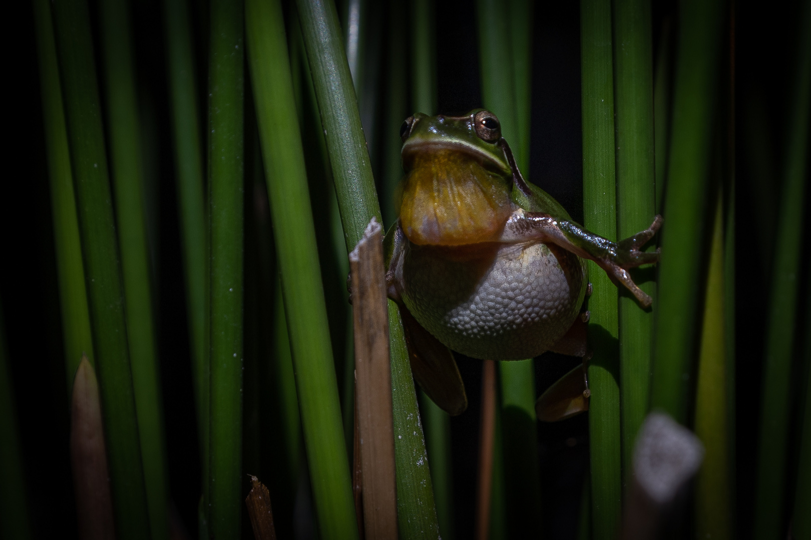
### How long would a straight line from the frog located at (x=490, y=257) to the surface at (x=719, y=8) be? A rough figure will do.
0.03 meters

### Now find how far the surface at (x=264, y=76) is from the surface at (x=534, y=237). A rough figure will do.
0.03 meters

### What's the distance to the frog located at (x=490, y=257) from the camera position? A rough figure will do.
0.07 meters

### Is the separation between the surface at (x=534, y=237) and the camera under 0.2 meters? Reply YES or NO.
YES

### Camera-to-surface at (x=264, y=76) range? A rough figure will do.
0.06 meters

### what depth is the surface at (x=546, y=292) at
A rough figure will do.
0.07 meters

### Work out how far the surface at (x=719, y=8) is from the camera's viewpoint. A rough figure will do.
0.05 meters

